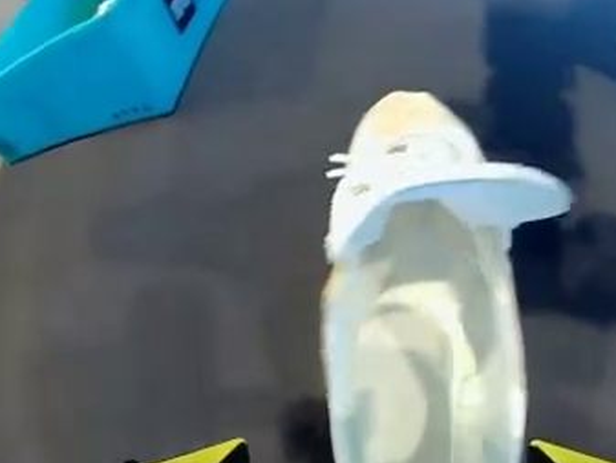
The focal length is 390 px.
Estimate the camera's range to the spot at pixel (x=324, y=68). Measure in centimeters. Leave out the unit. 35.5
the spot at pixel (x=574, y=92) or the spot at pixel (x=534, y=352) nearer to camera spot at pixel (x=534, y=352)
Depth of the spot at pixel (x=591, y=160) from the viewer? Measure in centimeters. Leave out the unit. 26.7
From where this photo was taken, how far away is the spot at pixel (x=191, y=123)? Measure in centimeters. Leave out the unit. 35.8
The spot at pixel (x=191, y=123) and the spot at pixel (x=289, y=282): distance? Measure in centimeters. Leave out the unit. 19.6
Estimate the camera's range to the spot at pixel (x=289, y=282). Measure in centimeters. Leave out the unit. 27.0
